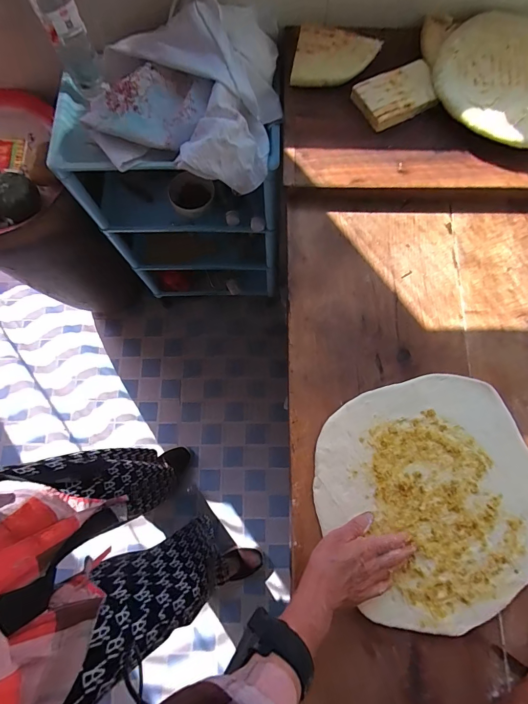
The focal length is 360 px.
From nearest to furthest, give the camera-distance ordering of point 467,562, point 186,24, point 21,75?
point 467,562 → point 186,24 → point 21,75

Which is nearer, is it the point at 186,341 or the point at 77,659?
the point at 77,659

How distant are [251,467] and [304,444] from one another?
0.701 m

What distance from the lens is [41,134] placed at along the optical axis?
0.747 metres

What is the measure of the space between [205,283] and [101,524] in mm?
766

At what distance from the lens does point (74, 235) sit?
0.781m

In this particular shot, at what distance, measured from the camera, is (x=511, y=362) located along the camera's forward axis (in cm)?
54.5

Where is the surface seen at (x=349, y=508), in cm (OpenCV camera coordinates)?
(11.6, 21.4, 48.6)

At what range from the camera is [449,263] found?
583 millimetres

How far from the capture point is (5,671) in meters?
0.219

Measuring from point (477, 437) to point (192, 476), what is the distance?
890 millimetres

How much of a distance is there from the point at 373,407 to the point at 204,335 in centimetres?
83.2

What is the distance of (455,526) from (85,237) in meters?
0.887

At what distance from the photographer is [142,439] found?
3.880ft

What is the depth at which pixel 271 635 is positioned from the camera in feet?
1.092

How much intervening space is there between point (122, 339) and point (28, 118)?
69.0cm

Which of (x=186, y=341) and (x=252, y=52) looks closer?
(x=252, y=52)

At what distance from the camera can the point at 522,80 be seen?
58.3cm

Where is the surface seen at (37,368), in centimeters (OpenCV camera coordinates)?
(-78.8, 5.9, 123.7)

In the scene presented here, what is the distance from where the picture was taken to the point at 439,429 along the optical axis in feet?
1.679

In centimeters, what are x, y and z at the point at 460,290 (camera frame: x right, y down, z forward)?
(31.5, -9.9, 57.0)

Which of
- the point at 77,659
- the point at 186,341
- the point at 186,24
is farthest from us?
the point at 186,341
